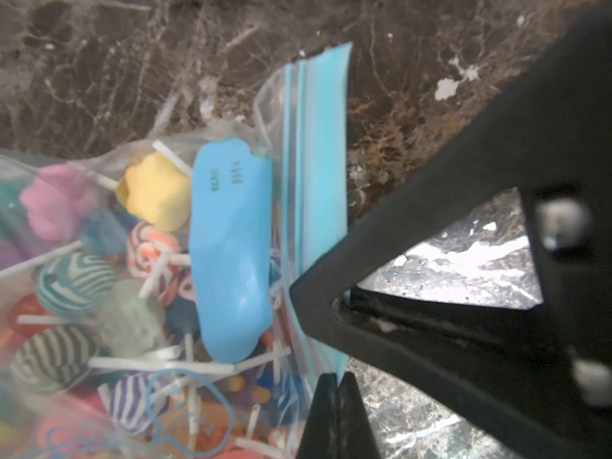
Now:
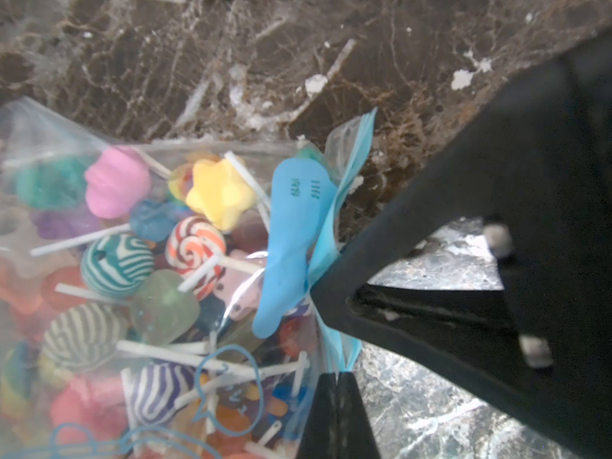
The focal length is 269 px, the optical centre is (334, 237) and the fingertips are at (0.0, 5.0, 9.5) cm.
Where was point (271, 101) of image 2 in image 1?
[243, 115]
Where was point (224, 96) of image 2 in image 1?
[194, 110]
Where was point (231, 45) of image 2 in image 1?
[200, 56]
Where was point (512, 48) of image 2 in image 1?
[501, 54]
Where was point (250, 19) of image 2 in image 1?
[220, 27]
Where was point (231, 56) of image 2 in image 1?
[201, 68]
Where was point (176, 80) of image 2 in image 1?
[143, 93]
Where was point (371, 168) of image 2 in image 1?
[349, 184]
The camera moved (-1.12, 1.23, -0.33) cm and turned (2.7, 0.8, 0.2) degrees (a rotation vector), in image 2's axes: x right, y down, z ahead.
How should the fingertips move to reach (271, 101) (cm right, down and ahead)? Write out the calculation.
Same point in image 1: (243, 115)
Lens distortion: small
Without the rotation = (243, 115) rotated by (-2.7, -0.8, -0.2) degrees = (240, 130)
Shift in x = 240 - 271 = -31 px
Pixels from centre = 240 - 334 = -94 px
Depth = (focal length * move right - pixels from centre * move ahead) / shift = (269 * (-1.12) - (-94) * (-0.33)) / (-31) = (-301.28 - 31.02) / (-31) = -332.3 / (-31) = 10.7 cm
Right of the camera ~ -2.5 cm
Down from the camera ~ -5.1 cm
Offset = (right, down, depth) - fingertips = (-2.5, -5.1, 10.7) - (0.0, 5.0, 9.5) = (-2.5, -10.1, 1.2) cm
Would the fingertips close on that exact spot? no
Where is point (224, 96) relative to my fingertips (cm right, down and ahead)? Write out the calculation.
Same point in image 1: (194, 110)
Lens distortion: small
Without the rotation = (194, 110) rotated by (-2.7, -0.8, -0.2) degrees = (192, 125)
Shift in x = 192 - 224 = -32 px
Pixels from centre = 192 - 334 = -142 px
Depth = (focal length * move right - pixels from centre * move ahead) / shift = (269 * (-1.12) - (-142) * (-0.33)) / (-32) = (-301.28 - 46.86) / (-32) = -348.14 / (-32) = 10.9 cm
Right of the camera ~ -4.5 cm
Down from the camera ~ -5.4 cm
Offset = (right, down, depth) - fingertips = (-4.5, -5.4, 10.9) - (0.0, 5.0, 9.5) = (-4.5, -10.4, 1.4) cm
Would the fingertips close on that exact spot? no
